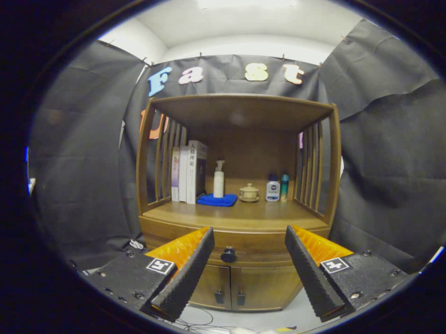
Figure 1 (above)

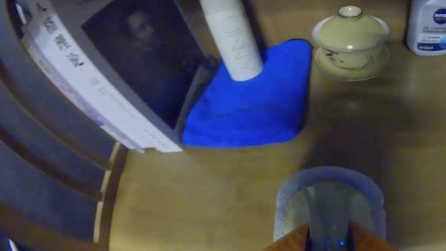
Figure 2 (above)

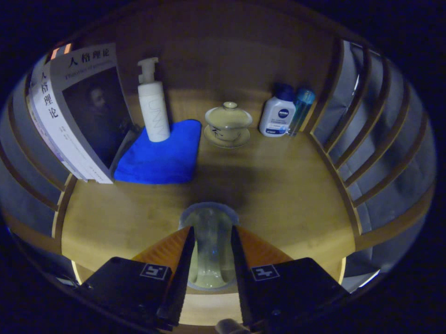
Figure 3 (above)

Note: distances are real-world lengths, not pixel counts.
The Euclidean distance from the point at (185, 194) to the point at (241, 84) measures 23.2 centimetres.
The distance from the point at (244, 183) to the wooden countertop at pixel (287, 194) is 7.1 centimetres.
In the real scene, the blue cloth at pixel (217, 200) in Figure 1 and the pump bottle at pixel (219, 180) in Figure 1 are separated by 12.6 centimetres, point to point.
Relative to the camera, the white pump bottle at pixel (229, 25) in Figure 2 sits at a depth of 25.1 centimetres.
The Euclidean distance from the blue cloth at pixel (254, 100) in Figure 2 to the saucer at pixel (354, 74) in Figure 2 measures 11.1 centimetres.
